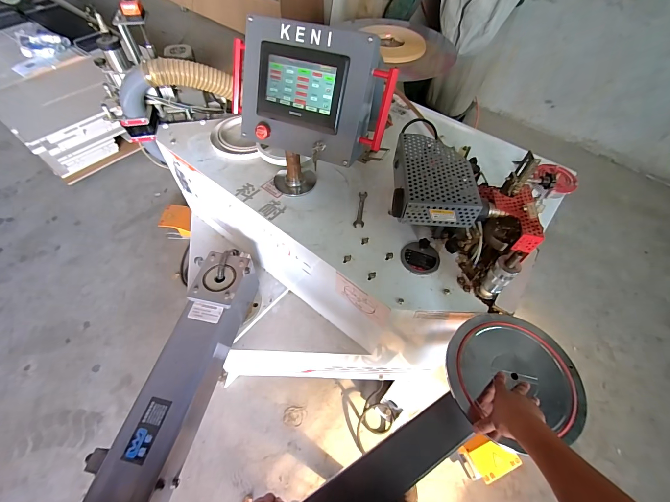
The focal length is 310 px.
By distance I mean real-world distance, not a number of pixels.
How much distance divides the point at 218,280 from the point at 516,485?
1464mm

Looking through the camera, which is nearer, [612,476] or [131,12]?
[131,12]

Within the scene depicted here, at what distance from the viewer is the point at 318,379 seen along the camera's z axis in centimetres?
149.2

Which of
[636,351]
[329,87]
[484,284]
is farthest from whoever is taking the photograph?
[636,351]

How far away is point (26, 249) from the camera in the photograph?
70.85 inches

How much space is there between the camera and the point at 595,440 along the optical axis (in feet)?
4.879

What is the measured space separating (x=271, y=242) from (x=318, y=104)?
530 millimetres

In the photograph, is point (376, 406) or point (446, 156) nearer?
point (446, 156)

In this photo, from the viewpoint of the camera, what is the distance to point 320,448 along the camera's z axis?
1.356 metres

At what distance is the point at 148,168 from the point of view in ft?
7.075

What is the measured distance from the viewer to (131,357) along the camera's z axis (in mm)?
1555

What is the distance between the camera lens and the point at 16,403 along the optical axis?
1.429m

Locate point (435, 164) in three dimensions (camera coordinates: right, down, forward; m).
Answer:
(0.251, -0.217, 0.773)

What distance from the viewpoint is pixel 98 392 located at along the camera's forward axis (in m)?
1.455

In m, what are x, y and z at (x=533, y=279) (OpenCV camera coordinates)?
(1.276, 0.184, 1.992)

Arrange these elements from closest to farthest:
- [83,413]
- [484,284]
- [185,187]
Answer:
[484,284] < [185,187] < [83,413]

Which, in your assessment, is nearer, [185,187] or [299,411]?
[185,187]

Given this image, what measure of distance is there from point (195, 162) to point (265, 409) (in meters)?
1.112

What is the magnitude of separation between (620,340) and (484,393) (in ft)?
5.494

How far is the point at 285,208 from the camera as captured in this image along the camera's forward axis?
0.971 meters

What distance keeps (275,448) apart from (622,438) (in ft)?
5.357

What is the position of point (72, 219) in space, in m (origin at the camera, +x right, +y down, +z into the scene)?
(-1.679, -0.202, 1.984)

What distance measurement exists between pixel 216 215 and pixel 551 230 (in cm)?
221.1
